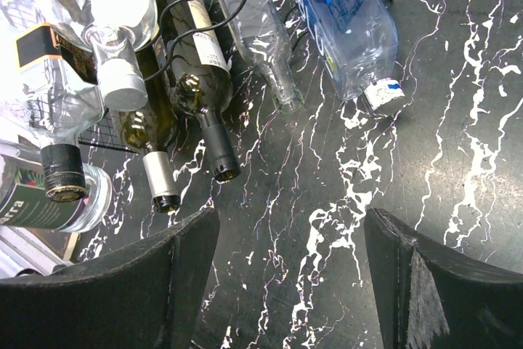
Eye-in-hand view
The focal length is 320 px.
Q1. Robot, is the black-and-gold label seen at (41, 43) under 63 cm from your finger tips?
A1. yep

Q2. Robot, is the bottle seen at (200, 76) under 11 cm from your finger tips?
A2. nope

